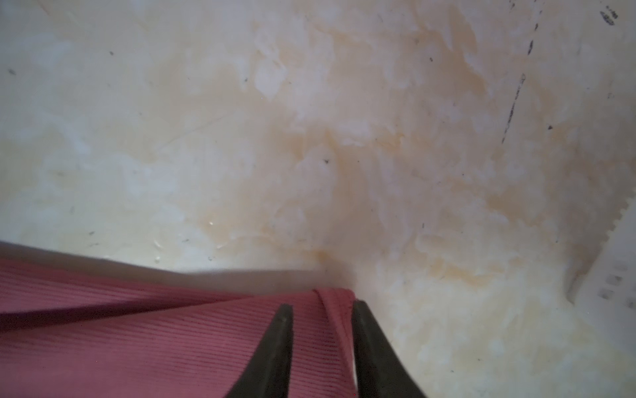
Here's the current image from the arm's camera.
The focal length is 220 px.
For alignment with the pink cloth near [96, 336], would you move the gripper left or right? Left.
